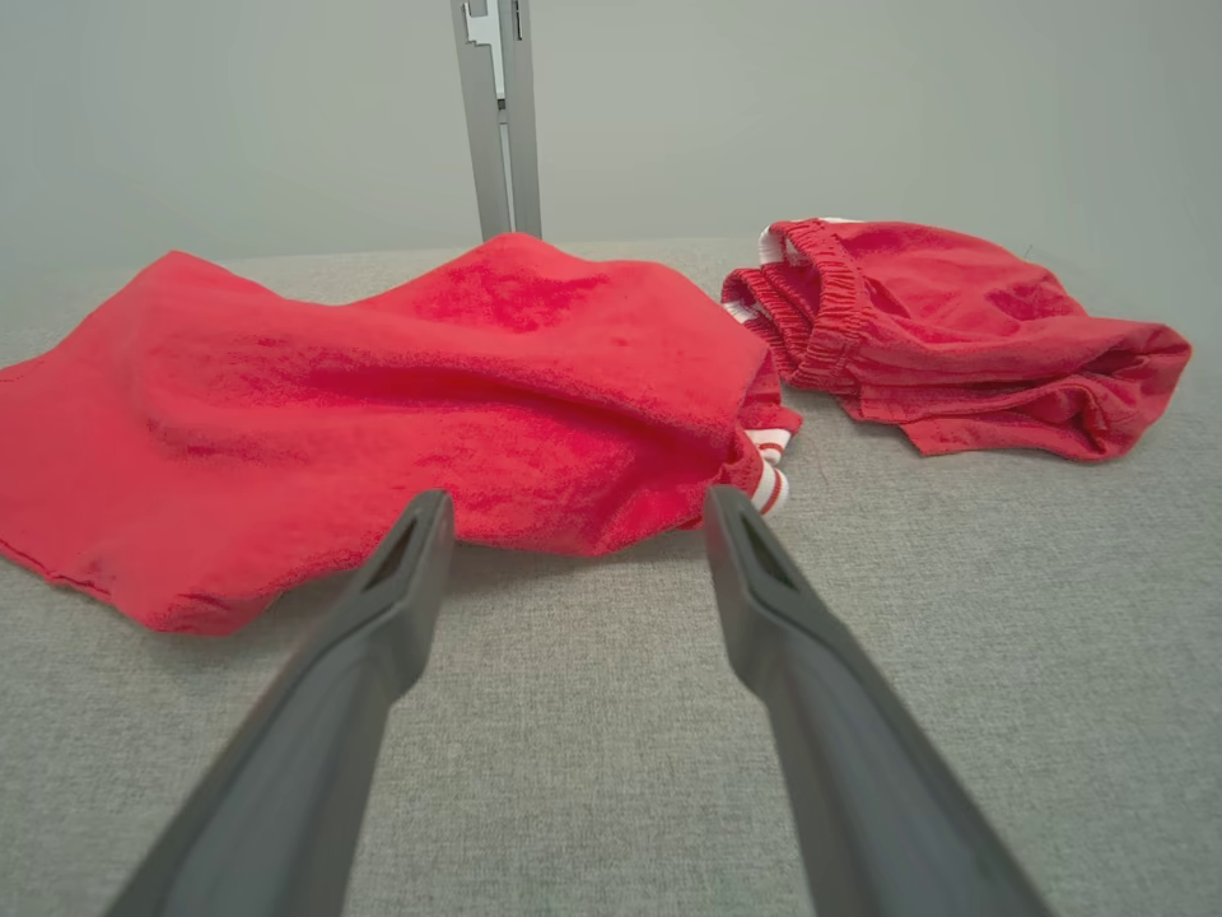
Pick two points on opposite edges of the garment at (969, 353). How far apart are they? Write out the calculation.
True size: about 18.3 cm
Endpoints: (760, 254), (1141, 436)
Apparent size = sqrt((1141 - 760)^2 + (436 - 254)^2) = 422 px
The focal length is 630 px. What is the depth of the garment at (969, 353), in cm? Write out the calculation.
Depth = focal length * true size / apparent size = 630 * 18.3 / 422 = 27.3 cm
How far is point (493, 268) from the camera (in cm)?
30.4
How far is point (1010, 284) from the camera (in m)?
0.300
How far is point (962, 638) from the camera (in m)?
0.203
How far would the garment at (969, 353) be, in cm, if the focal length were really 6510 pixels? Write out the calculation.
Depth = focal length * true size / apparent size = 6510 * 18.3 / 422 = 282.3 cm
